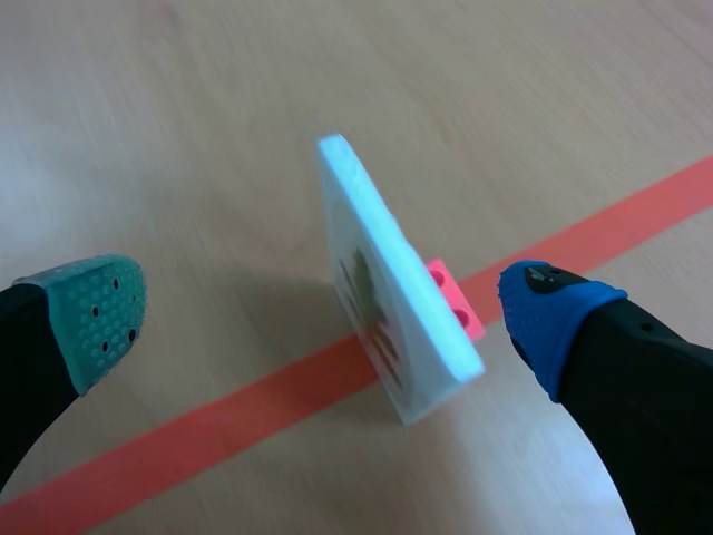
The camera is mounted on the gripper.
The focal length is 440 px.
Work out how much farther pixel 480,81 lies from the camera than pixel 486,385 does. 2.4 inches
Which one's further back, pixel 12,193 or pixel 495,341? pixel 12,193
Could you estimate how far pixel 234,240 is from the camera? 7.4 inches
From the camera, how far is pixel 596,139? 8.1 inches
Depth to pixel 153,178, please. 7.9 inches
